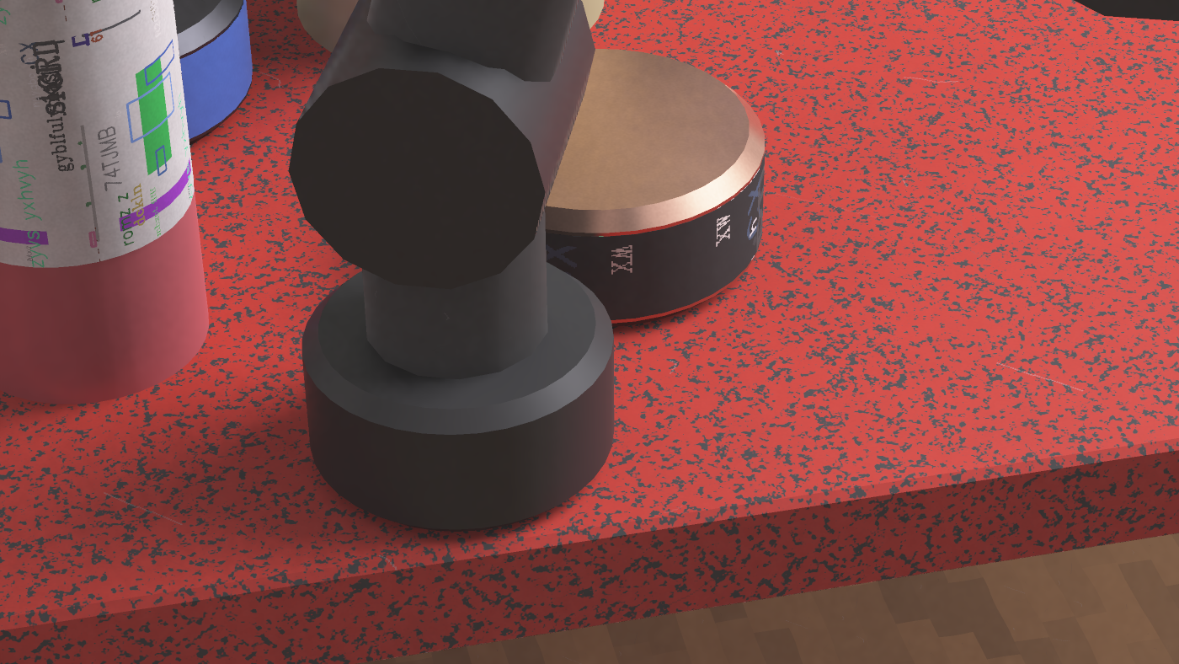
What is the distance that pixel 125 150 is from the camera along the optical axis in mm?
619

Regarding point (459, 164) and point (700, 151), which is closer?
point (459, 164)

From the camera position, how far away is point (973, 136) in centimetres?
74.7

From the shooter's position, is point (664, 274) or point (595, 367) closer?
point (595, 367)

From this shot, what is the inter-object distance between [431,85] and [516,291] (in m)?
0.065

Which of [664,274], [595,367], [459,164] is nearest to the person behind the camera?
[459,164]

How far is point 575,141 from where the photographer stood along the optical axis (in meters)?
0.681

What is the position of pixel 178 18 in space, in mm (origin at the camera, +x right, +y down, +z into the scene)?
(-111, -84, 733)

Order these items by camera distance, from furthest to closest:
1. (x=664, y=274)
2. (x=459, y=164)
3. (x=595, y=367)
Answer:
(x=664, y=274) → (x=595, y=367) → (x=459, y=164)

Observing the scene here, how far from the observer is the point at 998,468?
0.631 m

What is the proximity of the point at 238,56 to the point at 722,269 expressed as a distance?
6.29 inches

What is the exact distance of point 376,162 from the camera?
56.0 centimetres

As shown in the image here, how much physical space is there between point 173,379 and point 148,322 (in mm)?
19

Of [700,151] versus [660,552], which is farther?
[700,151]

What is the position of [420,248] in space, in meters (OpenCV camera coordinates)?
(-0.035, -0.018, 0.571)

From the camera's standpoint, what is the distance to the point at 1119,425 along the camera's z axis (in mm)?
643

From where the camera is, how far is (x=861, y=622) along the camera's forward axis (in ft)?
6.236

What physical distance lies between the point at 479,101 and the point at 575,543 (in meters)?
0.117

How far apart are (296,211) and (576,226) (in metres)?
0.099

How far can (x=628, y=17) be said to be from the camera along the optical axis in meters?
0.802

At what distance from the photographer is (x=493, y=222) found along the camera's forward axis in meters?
0.564

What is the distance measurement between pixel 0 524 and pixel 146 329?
61mm

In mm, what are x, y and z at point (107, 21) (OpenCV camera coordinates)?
(-106, -68, 599)
